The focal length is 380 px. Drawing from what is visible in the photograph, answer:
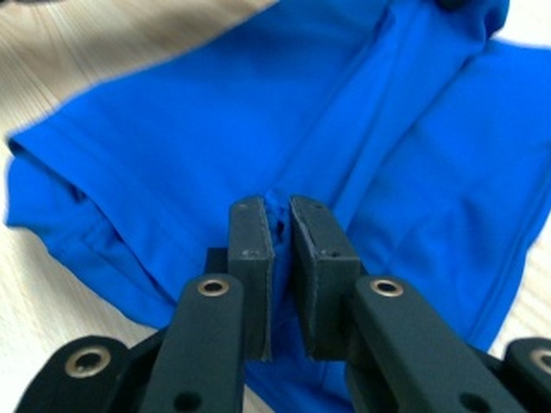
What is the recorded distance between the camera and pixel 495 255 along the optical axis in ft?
0.373

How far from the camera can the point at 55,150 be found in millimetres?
141

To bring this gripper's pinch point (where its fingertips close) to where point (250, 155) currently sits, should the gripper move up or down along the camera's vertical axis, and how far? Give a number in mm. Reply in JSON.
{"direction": "up", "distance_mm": 27}

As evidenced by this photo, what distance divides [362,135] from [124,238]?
88 millimetres

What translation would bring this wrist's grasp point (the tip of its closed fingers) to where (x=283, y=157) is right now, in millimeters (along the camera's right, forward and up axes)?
(4, 35, 26)

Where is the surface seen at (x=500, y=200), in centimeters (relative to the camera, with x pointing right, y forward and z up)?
(7.4, 13.0, 0.2)

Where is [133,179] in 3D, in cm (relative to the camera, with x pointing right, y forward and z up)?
(-5.3, 13.6, 1.0)

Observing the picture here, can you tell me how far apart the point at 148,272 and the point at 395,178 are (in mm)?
91

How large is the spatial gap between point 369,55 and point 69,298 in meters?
0.156

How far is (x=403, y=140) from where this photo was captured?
0.153 metres

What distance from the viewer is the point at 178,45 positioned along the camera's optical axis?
21.1cm

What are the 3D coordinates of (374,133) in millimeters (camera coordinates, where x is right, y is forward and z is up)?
(36, 140, 27)

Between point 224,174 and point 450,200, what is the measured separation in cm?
7.9

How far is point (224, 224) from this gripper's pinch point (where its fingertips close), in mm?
18

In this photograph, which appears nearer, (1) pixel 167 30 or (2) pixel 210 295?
(2) pixel 210 295

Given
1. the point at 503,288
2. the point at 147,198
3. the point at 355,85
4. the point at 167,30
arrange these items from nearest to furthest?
1. the point at 503,288
2. the point at 147,198
3. the point at 355,85
4. the point at 167,30

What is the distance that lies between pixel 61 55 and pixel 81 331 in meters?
0.171

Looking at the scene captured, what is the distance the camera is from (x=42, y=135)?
148mm

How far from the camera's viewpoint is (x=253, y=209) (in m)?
0.098

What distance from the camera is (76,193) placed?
13.2 centimetres

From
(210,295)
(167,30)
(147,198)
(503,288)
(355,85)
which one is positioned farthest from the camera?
(167,30)

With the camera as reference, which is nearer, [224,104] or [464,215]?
[464,215]

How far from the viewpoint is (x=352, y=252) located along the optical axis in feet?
0.256

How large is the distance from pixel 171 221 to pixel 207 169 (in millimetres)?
31

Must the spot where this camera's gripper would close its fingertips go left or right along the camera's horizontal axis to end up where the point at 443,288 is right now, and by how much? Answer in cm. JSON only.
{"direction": "right", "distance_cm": 4.7}

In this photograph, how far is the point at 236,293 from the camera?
0.068 meters
